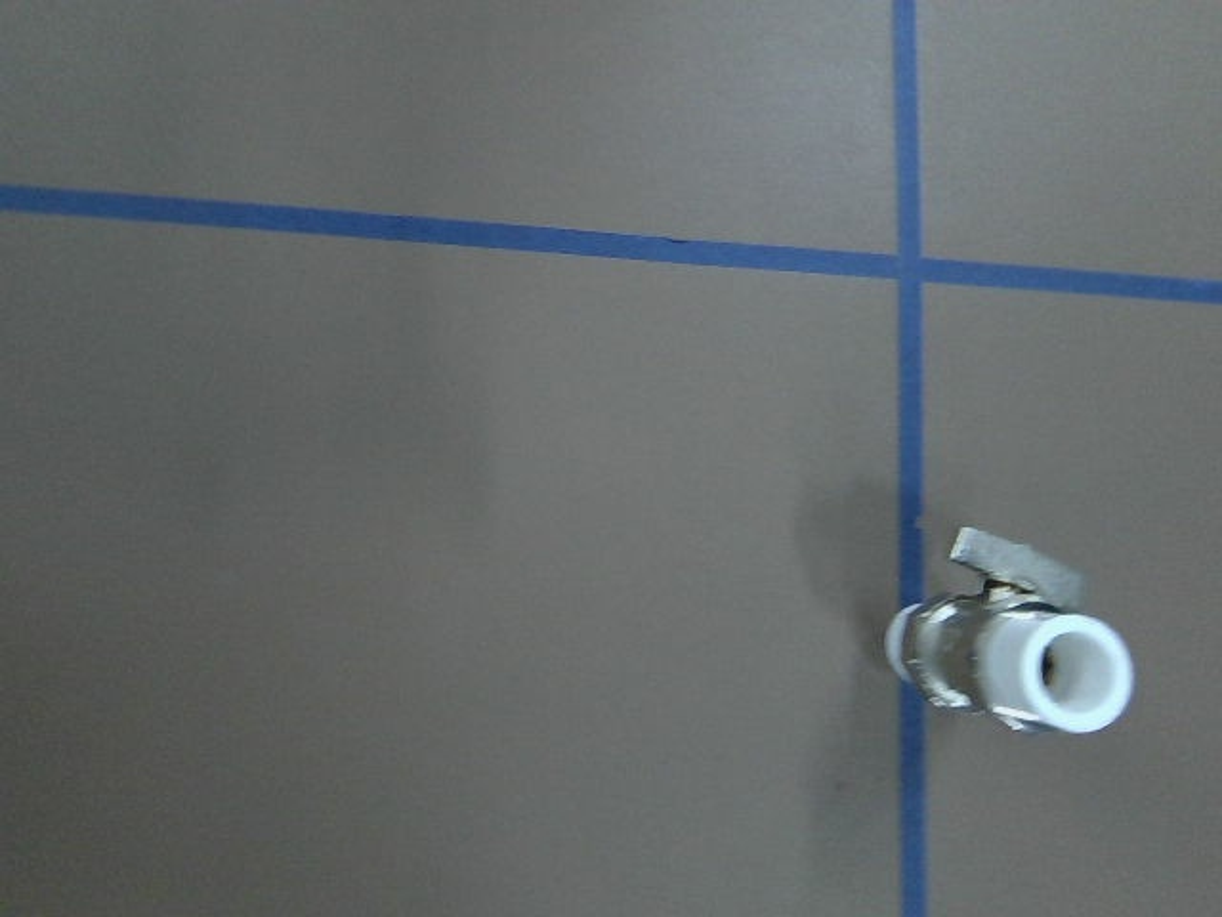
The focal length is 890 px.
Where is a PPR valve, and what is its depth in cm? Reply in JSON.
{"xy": [1012, 654], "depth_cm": 25.8}
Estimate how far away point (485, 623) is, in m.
0.333
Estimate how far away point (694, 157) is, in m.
0.356
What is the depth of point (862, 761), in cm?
33.8
